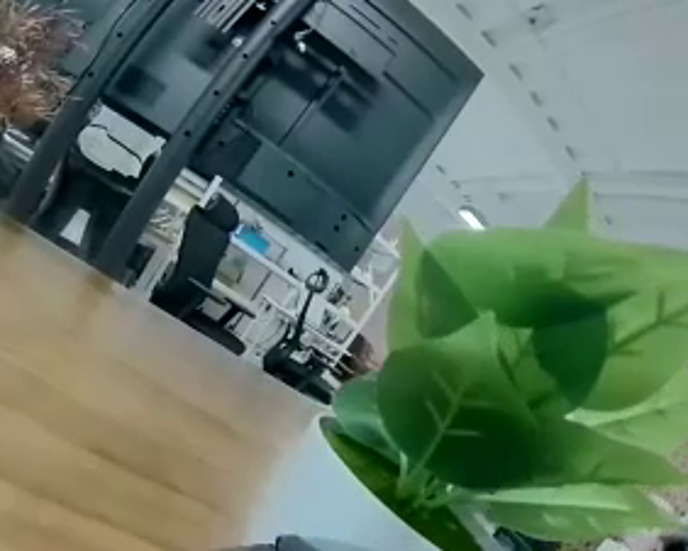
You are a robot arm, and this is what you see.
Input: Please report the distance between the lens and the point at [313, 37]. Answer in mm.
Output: 738 mm
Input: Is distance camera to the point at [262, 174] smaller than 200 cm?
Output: yep
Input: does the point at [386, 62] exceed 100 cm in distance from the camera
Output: nope
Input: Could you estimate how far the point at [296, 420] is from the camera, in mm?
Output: 415 mm
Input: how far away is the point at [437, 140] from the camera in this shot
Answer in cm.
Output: 96.4 cm
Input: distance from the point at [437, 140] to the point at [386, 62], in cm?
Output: 25.0 cm
